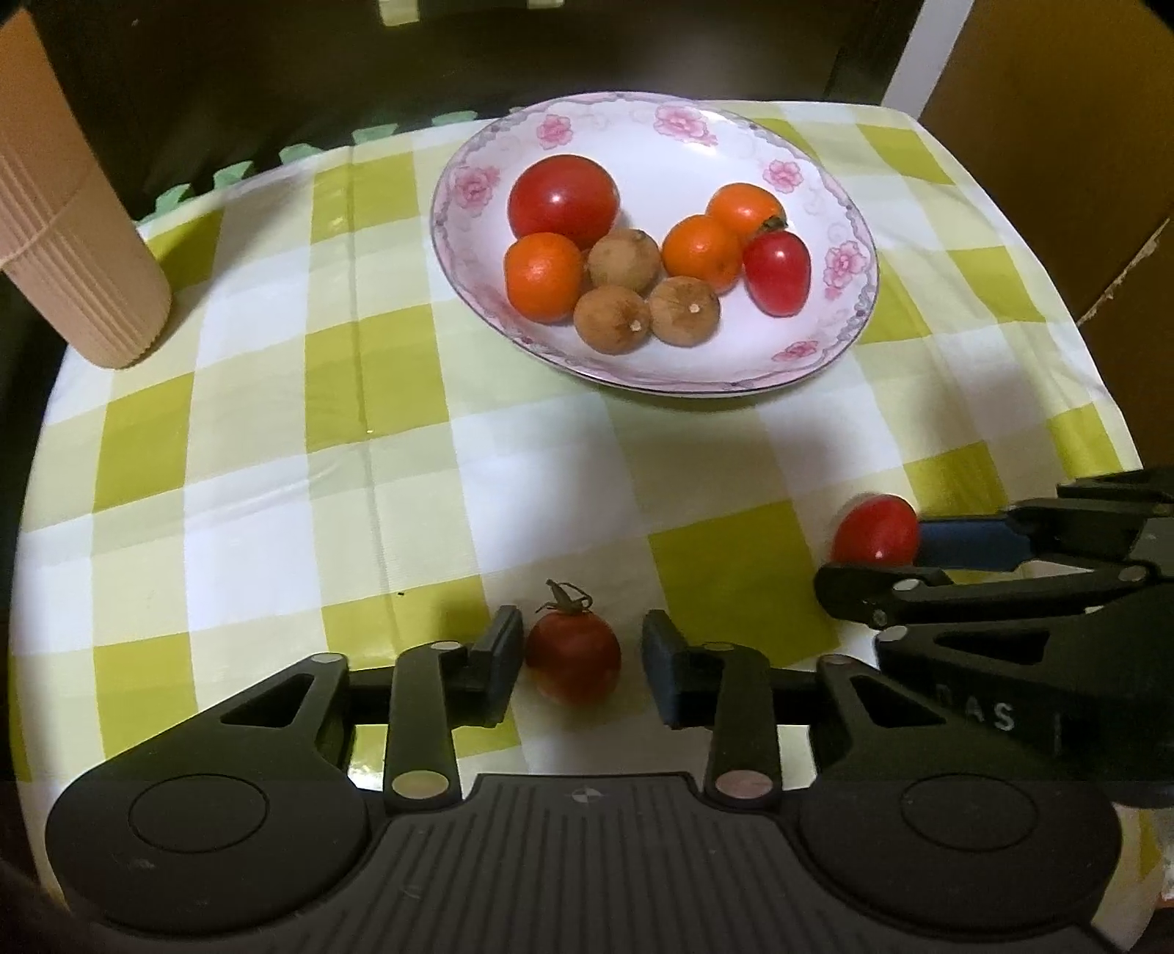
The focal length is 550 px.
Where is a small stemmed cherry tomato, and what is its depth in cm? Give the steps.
Position in the image: (573, 655)
Opposite edges: (530, 630), (621, 662)
Apparent size = √((621 − 530)² + (662 − 630)²) = 96 px
Real size ≈ 2.6 cm
Depth = focal length × real size / apparent size = 550 × 2.6 / 96 = 14.9 cm
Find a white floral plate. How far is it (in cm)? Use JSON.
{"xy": [840, 341], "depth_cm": 17.3}
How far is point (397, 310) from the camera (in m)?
0.20
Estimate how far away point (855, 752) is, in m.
0.06
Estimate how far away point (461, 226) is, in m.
0.19
